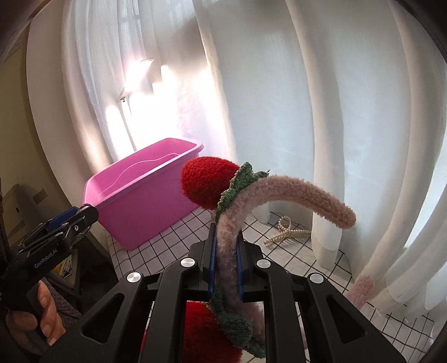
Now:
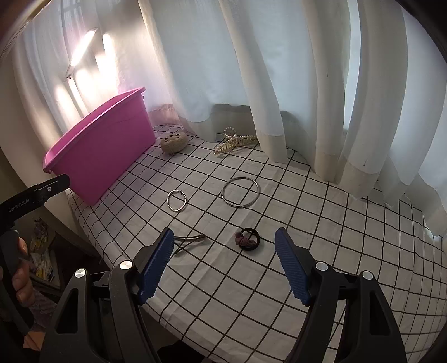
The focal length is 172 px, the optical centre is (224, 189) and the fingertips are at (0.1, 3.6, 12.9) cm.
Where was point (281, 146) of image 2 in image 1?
[331, 257]
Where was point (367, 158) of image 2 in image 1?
[402, 293]
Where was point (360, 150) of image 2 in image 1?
[400, 285]
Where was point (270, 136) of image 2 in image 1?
[324, 248]
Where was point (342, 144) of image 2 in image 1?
[387, 272]
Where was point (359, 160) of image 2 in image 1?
[396, 292]
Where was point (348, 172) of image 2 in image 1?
[383, 296]
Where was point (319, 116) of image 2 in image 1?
[379, 250]
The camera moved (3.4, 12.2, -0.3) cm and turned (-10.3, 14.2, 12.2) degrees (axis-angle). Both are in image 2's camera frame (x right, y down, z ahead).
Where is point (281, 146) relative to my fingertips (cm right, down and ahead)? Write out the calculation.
Same point in image 1: (331, 257)
Lens distortion: too large to triangulate
Depth ≈ 31.2 cm
Right of the camera ≈ 11.0 cm
Down from the camera ≈ -8.4 cm
Offset = (right, down, depth) - fingertips = (11.0, -8.4, 31.2) - (0.1, 3.6, 12.9) = (10.9, -12.0, 18.3) cm
Between the fingers? no
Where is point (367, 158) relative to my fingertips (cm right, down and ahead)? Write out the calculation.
Same point in image 1: (402, 293)
Lens distortion: too large to triangulate
Depth ≈ 20.7 cm
Right of the camera ≈ 23.7 cm
Down from the camera ≈ -5.2 cm
Offset = (right, down, depth) - fingertips = (23.7, -5.2, 20.7) - (0.1, 3.6, 12.9) = (23.6, -8.8, 7.8) cm
Between the fingers? no
